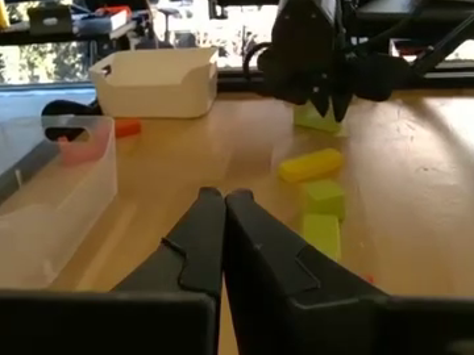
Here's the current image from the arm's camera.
If the green cube at x=324, y=196 were knocked directly away from the small red block at x=128, y=125, would it slide toward the left or right edge of the picture? Answer: Right
Wedging a spacer between the small red block at x=128, y=125 and the green cube at x=324, y=196, should it be placed just right or left of the green cube at x=324, y=196 in the image? Answer: Left
Suppose the image is mirrored top-to-bottom; is the green cube at x=324, y=196 then positioned higher in it than the small red block at x=128, y=125? Answer: Yes
Sorting items by how far they are from the camera, closest first, does the small red block at x=128, y=125 come after the green cube at x=324, y=196? Answer: Yes
